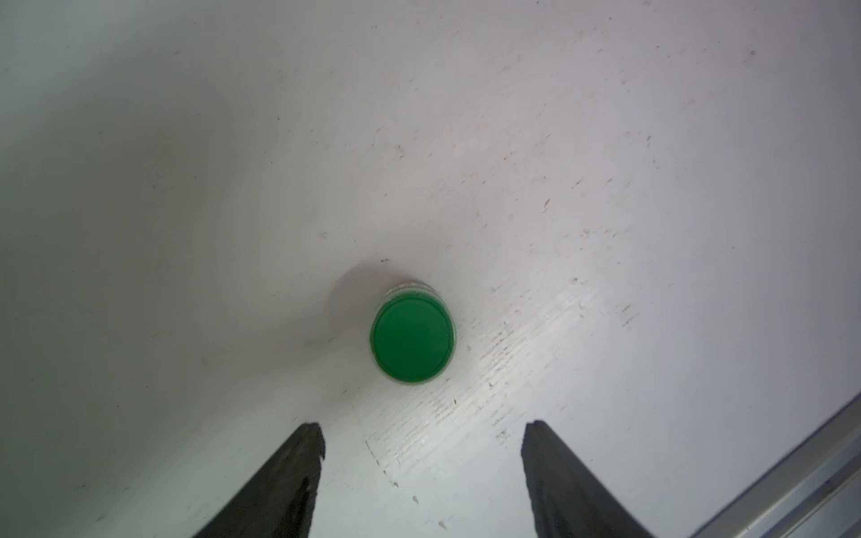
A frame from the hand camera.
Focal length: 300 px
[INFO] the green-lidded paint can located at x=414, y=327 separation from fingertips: 3.3cm
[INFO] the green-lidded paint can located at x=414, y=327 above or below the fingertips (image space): above
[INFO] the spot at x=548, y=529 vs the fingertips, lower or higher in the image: lower
